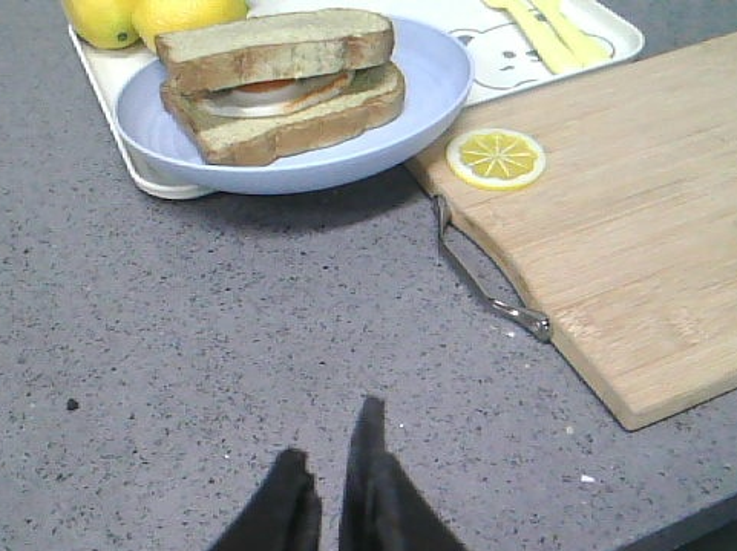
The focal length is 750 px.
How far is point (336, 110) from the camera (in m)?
0.441
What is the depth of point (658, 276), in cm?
38.0
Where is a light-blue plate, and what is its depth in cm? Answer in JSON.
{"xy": [432, 61], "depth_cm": 49.8}
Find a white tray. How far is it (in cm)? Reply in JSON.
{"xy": [491, 37], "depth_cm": 57.6}
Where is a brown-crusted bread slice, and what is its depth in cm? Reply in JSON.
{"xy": [334, 39], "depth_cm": 42.5}
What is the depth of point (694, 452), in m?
0.331
